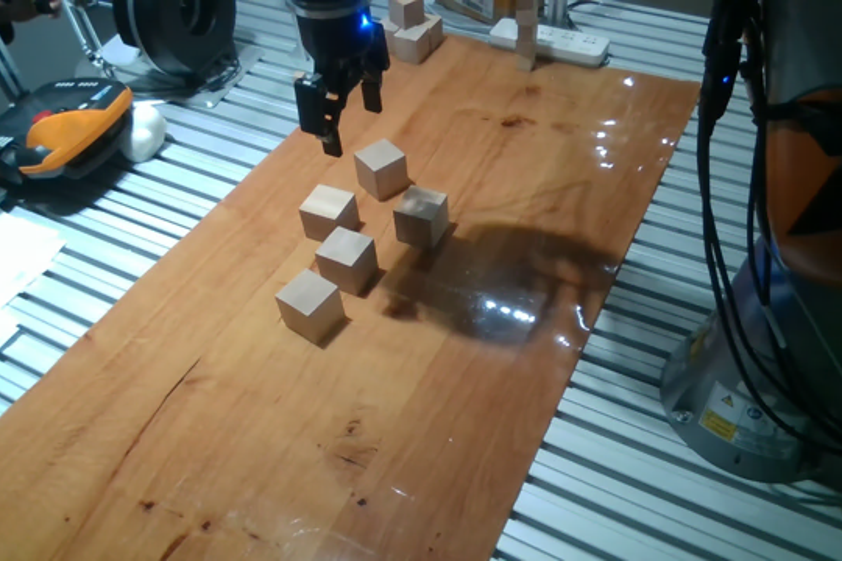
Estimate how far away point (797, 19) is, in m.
0.469
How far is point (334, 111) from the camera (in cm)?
76.2
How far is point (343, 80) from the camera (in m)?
0.754
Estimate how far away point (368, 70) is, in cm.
78.9
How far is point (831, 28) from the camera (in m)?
0.455
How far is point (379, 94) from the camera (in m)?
0.839
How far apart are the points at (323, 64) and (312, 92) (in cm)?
3.4
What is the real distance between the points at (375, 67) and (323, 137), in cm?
9.9
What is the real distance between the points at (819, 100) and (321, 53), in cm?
46.0
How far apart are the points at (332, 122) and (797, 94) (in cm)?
45.8
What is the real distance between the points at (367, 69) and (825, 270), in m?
0.504
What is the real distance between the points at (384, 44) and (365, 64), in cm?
5.2
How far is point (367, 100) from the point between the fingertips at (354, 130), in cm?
4.5
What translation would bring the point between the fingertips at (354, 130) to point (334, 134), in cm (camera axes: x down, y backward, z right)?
1.6, 5.3, -1.5
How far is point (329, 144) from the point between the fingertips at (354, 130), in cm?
6.0
